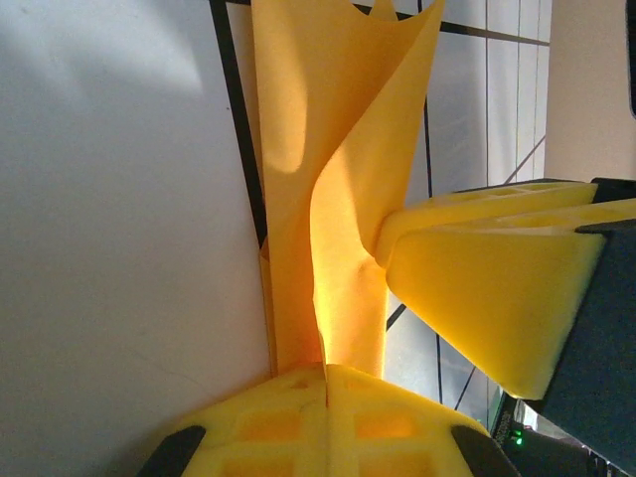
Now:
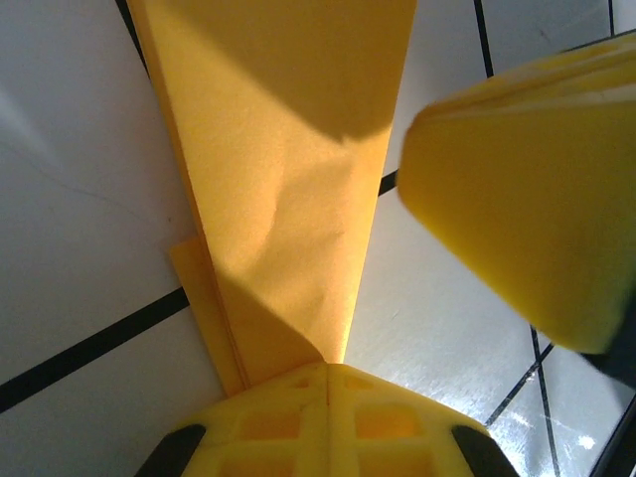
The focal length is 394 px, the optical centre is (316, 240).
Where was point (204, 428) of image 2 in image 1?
on the gripper
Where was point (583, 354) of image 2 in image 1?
on the gripper
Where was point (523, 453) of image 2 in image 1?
out of view
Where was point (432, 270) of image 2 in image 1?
hidden
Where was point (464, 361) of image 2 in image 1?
hidden
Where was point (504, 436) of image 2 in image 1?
out of view
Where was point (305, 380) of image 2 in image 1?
on the gripper
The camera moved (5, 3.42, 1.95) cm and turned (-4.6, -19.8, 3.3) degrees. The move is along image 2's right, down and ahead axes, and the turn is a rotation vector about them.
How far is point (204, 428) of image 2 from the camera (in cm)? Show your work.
Same point in image 1: it moves with the camera, so can't triangulate
Depth by eye ~ 6.3 cm
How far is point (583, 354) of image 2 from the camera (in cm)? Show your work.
Same point in image 1: it moves with the camera, so can't triangulate
Depth by eye ~ 5.2 cm
